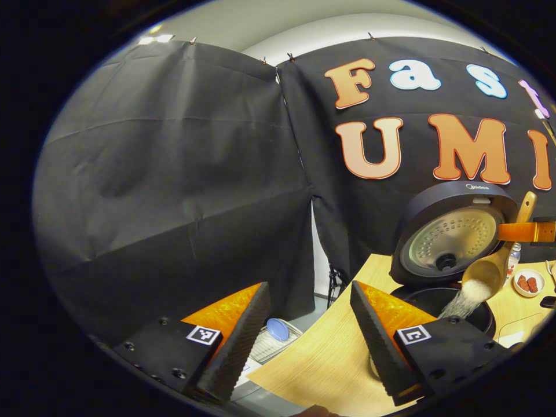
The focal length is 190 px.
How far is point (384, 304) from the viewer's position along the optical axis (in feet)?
0.29

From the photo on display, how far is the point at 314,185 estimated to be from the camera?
1.06 metres

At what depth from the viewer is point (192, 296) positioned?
54.2 centimetres

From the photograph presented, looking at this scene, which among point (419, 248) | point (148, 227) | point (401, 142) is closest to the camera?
point (419, 248)

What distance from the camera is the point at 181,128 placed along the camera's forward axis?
53.6cm

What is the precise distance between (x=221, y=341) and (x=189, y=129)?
2.291 feet

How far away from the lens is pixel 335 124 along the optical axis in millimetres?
858

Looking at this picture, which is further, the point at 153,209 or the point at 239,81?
the point at 239,81

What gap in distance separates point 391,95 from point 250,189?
0.80m

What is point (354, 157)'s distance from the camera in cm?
82.1

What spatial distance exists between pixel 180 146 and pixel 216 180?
197 millimetres

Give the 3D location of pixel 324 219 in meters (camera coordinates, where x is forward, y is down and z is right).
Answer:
(1.096, 0.078, 0.279)

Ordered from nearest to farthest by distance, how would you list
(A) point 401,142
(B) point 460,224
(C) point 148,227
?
(B) point 460,224, (C) point 148,227, (A) point 401,142

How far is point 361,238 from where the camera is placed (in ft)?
3.13

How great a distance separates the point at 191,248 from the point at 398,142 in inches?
36.28

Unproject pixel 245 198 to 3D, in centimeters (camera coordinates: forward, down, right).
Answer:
(73.1, -4.6, -13.2)

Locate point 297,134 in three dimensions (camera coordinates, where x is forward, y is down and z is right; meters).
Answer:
(1.011, -0.501, 0.105)

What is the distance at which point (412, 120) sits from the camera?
1.751 ft

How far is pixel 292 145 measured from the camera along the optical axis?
1.00m

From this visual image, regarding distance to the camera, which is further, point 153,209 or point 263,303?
point 153,209

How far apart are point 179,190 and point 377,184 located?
0.82 meters

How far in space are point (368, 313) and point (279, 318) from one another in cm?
123.6

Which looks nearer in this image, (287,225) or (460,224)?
(460,224)
